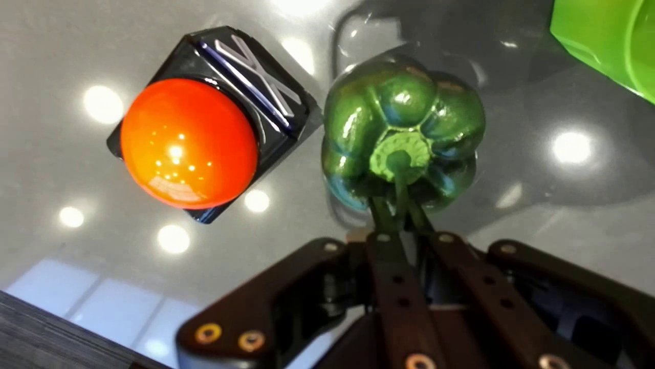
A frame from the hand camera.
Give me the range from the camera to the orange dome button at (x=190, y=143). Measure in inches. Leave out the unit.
9.1
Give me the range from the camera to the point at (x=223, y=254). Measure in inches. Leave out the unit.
16.0
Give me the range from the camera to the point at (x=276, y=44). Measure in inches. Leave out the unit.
11.8
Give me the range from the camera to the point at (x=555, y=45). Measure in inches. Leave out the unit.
11.0
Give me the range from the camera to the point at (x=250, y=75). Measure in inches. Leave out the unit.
10.0
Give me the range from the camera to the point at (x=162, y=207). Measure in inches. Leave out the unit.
15.2
